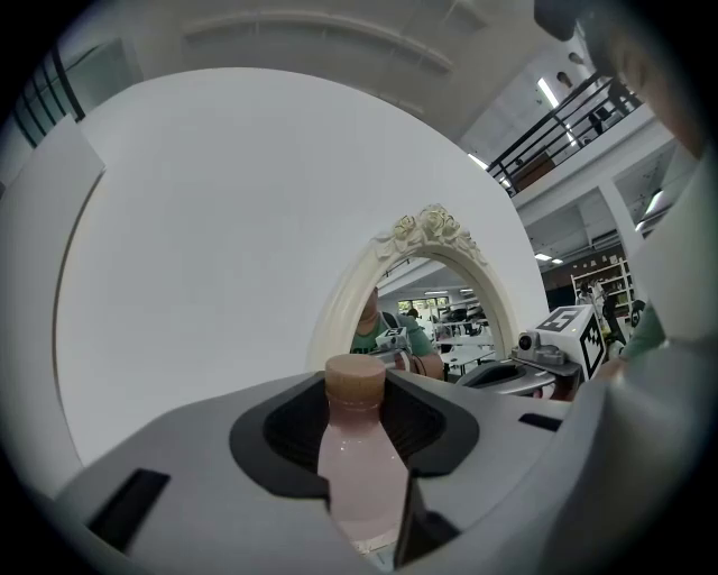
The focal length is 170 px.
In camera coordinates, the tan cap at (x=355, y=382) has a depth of 88 millimetres.
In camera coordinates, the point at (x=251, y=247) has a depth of 225 millimetres.
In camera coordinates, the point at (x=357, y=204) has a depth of 295 millimetres.
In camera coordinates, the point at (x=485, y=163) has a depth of 3930 millimetres.
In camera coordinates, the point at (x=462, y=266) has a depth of 363 millimetres.
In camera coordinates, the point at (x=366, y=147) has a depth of 368 millimetres.
